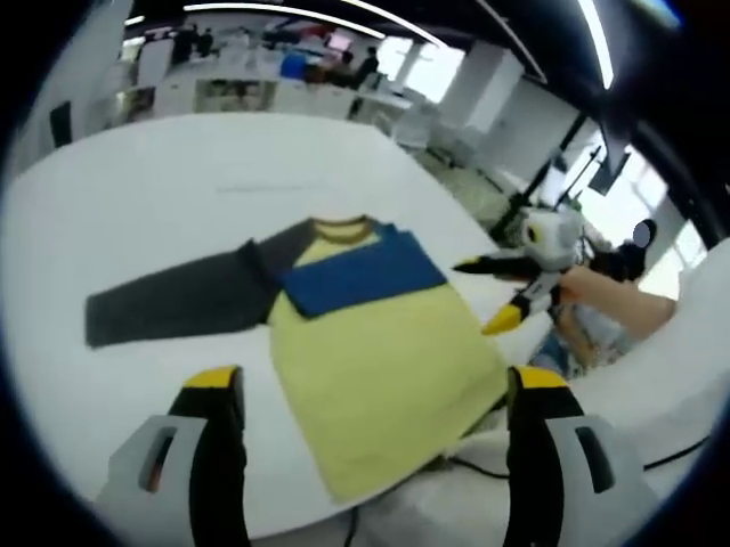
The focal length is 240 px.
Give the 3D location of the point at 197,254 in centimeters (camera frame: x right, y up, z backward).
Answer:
(-27.4, 1.9, -30.3)

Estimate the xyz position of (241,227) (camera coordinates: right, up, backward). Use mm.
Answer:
(-232, 69, -374)

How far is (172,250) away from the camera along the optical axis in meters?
0.286

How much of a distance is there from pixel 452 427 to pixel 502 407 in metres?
0.129

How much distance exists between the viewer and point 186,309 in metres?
0.246

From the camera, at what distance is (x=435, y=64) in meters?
4.342

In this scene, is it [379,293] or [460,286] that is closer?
[379,293]

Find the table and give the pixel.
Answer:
(138, 182)

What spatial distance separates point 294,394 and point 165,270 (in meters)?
0.261

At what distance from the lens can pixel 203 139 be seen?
1.698 ft

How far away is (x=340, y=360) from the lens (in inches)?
11.64

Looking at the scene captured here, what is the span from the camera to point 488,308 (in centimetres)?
48.5

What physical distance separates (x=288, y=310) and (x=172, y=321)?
16.7 cm

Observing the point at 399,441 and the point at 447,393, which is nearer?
the point at 399,441

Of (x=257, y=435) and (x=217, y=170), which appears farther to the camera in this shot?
(x=217, y=170)

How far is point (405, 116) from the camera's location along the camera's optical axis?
196.7 centimetres

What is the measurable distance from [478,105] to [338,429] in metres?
4.404

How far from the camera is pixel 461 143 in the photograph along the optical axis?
2.971 metres
